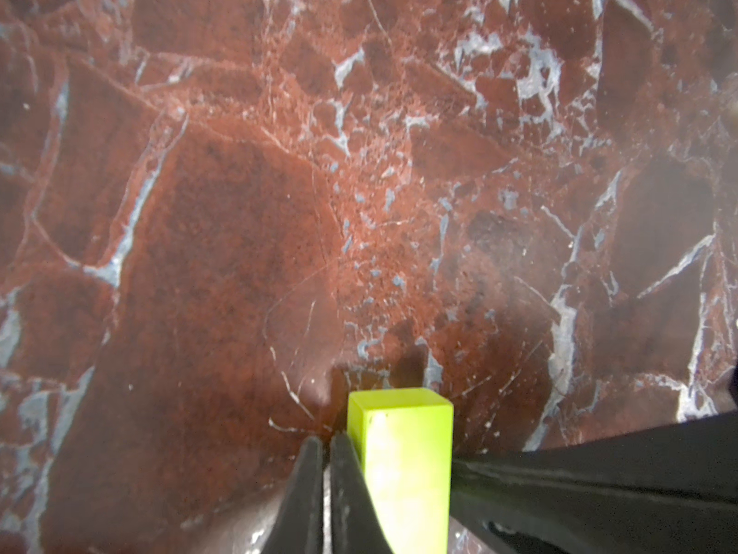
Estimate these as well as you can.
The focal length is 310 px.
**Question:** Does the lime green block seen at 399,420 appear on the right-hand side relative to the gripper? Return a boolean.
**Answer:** true

